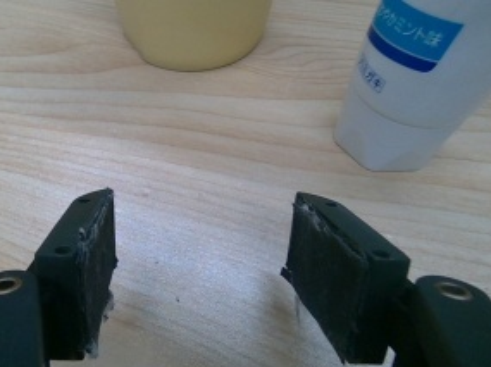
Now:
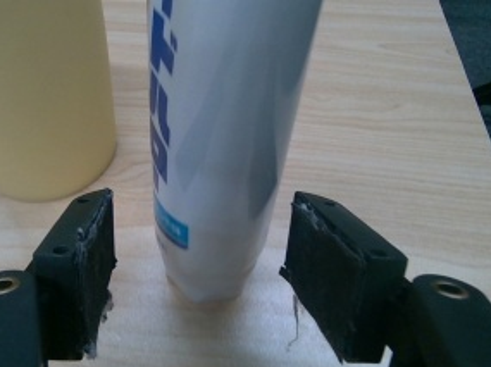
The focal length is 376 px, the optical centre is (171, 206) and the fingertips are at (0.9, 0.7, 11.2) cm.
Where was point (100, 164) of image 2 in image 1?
[248, 43]
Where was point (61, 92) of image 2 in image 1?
out of view
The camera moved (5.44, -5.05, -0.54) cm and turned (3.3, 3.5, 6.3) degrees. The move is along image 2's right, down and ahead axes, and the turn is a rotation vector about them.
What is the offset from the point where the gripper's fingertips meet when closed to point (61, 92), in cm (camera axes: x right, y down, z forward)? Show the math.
Match in image 1: out of view, so can't triangulate
Depth: about 13.6 cm
Right of the camera = (x - centre x) * depth / focal length = (61 - 171) * 13.6 / 376 = -4.0 cm
Down from the camera = (y - centre y) * depth / focal length = (92 - 206) * 13.6 / 376 = -4.1 cm
From the fingertips = (right, down, depth) - fingertips = (-4.0, -4.1, 13.6) - (0.9, 0.7, 11.2) = (-4.9, -4.8, 2.4) cm
Between the fingers? no
